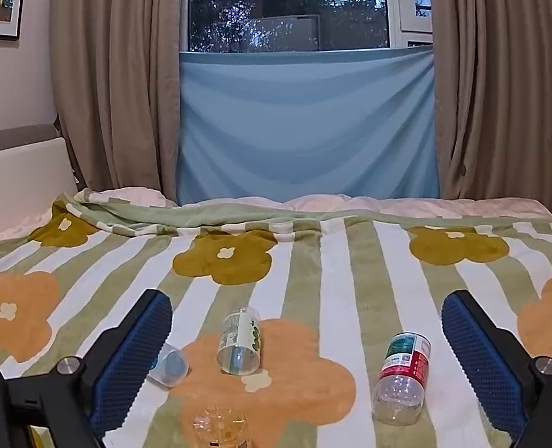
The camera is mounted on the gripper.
camera to the striped flower blanket at pixel (358, 259) distance pls
In millimeters, please. Use a full sentence. From where the picture was taken, the striped flower blanket at pixel (358, 259) is about 715 mm away.
Along the viewing direction, how far away is the seemingly upright cup at pixel (224, 442)? In millimeters, please. Use a full sentence. The scene depth at the seemingly upright cup at pixel (224, 442) is 275 mm.
Find the real distance, not the image one, between the striped flower blanket at pixel (358, 259) and the seemingly upright cup at pixel (224, 442). In millimeters, please. Use a full sentence. The segment joining the striped flower blanket at pixel (358, 259) and the seemingly upright cup at pixel (224, 442) has a length of 516 mm.
Using depth, how far is the spot at pixel (93, 102) from the spot at pixel (240, 115)? In millimeters, please. Use a full sentence. Taking depth into account, the spot at pixel (93, 102) and the spot at pixel (240, 115) are 620 mm apart.
How far back from the lens is the blue cloth at pixel (304, 122)? In millimeters, please. Use a full sentence. The blue cloth at pixel (304, 122) appears at a camera distance of 1266 mm.
Out of the spot at pixel (386, 209) and the spot at pixel (101, 132), which is closer in? Use a full sentence. Between the spot at pixel (386, 209) and the spot at pixel (101, 132), the one closer to the camera is the spot at pixel (386, 209).
